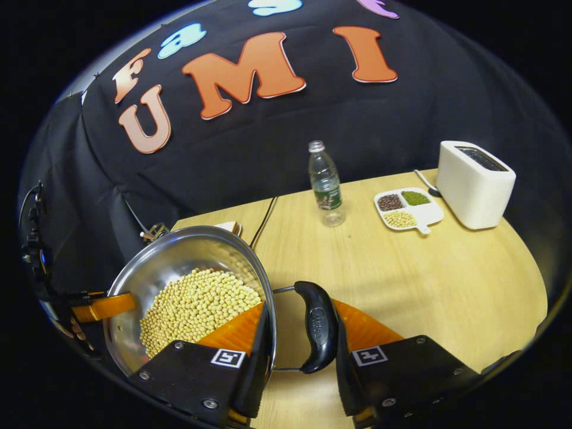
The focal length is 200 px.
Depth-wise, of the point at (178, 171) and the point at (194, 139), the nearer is the point at (194, 139).
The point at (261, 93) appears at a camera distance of 0.49 m.
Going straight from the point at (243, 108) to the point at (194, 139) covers 0.23 m.
